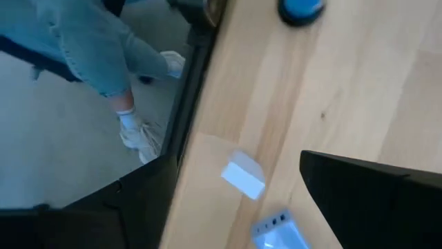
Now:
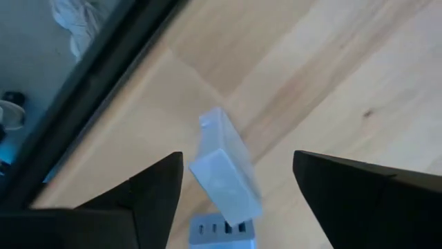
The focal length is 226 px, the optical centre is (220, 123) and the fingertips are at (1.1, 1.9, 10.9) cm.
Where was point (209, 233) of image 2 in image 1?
[263, 229]
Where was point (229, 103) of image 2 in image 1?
[240, 144]
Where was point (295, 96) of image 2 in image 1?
[275, 121]
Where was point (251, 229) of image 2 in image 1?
[287, 215]
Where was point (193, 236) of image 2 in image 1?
[254, 234]
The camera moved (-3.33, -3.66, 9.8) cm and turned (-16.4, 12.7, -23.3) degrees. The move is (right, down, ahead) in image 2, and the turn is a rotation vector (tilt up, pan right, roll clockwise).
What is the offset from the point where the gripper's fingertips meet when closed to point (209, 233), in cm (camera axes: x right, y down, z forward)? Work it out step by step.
Match in image 1: (263, 229)
Lens distortion: small
With the camera's turn undone = (263, 229) rotated by (16.4, -12.7, 23.3) degrees = (183, 157)
Parallax in y = 157 - 233 = -76 px
Pixels from centre = 157 - 123 = 34 px
Depth = (focal length * move down - pixels from centre * move ahead) / parallax = (226 * (-3.66) - 34 * 9.8) / (-76) = (-827.16 - 333.2) / (-76) = -1160.36 / (-76) = 15.3 cm
Right of the camera = (x - centre x) * depth / focal length = (209 - 220) * 15.3 / 226 = -0.7 cm
Down from the camera = (y - centre y) * depth / focal length = (233 - 123) * 15.3 / 226 = 7.4 cm
Offset = (right, down, depth) - fingertips = (-0.7, 7.4, 15.3) - (1.1, 1.9, 10.9) = (-1.8, 5.5, 4.4) cm
Between the fingers? no
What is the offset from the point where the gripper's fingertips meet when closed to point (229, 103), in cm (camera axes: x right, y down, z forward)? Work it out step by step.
Match in image 1: (240, 144)
Lens distortion: small
With the camera's turn undone = (240, 144) rotated by (16.4, -12.7, 23.3) degrees = (194, 76)
Parallax in x = 194 - 229 = -35 px
Pixels from centre = 194 - 220 = -26 px
Depth = (focal length * move right - pixels from centre * move ahead) / parallax = (226 * (-3.33) - (-26) * 9.8) / (-35) = (-752.58 - (-254.8)) / (-35) = -497.78 / (-35) = 14.2 cm
Right of the camera = (x - centre x) * depth / focal length = (229 - 220) * 14.2 / 226 = 0.6 cm
Down from the camera = (y - centre y) * depth / focal length = (103 - 123) * 14.2 / 226 = -1.3 cm
Offset = (right, down, depth) - fingertips = (0.6, -1.3, 14.2) - (1.1, 1.9, 10.9) = (-0.5, -3.2, 3.3) cm
Between the fingers? no
